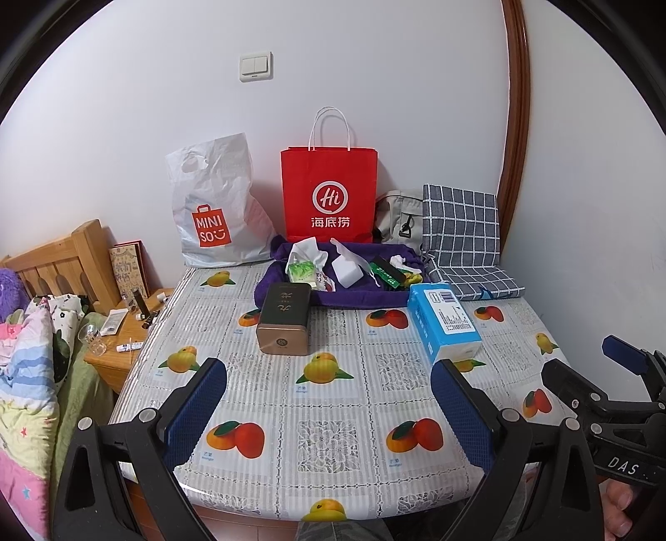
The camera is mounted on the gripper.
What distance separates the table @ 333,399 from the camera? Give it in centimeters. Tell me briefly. The range from the camera to the table @ 333,399 is 34.7 centimeters.
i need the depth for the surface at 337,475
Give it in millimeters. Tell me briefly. The camera is separated from the surface at 337,475 by 256 millimeters.
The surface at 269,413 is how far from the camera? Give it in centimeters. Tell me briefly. The surface at 269,413 appears at a camera distance of 32.6 centimeters.
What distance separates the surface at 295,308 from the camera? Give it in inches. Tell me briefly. The estimated depth of the surface at 295,308 from the camera is 16.3 inches.
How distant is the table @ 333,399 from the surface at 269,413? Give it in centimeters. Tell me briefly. As the crow flies, the surface at 269,413 to the table @ 333,399 is 9.4 centimeters.
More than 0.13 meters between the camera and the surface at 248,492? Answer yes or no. Yes
